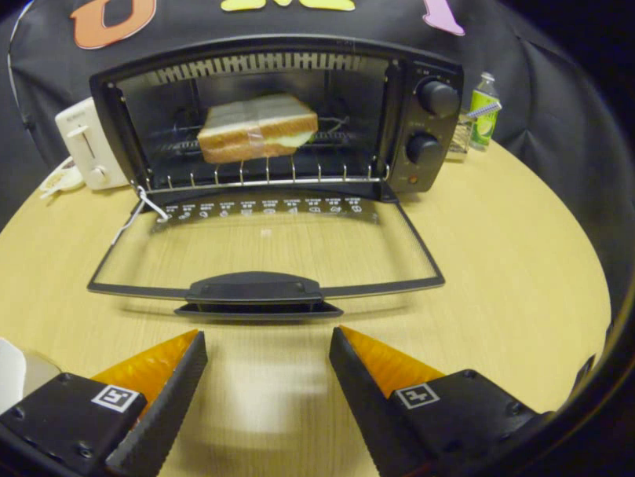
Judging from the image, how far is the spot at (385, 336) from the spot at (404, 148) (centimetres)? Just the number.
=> 19.5
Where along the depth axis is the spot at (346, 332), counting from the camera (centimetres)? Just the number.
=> 14.4
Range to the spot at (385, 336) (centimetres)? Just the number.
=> 17.4
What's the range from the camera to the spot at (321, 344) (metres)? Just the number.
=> 0.165
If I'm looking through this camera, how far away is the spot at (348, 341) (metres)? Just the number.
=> 0.134
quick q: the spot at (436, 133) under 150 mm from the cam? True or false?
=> false
